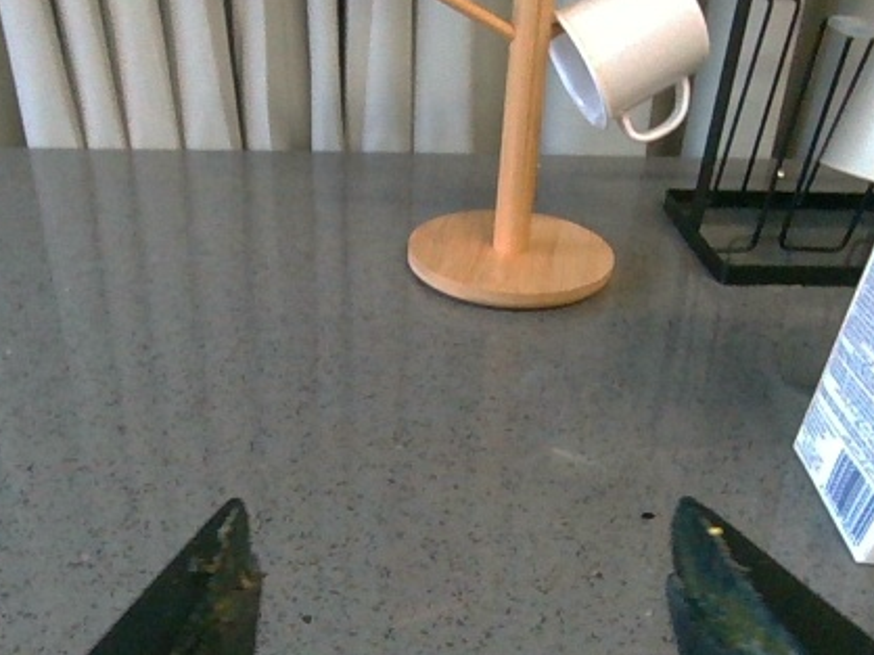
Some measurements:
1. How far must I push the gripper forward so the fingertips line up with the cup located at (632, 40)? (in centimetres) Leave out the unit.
37.6
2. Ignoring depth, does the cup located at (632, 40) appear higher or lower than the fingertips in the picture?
higher
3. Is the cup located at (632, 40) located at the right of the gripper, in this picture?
yes
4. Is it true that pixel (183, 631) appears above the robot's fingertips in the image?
no
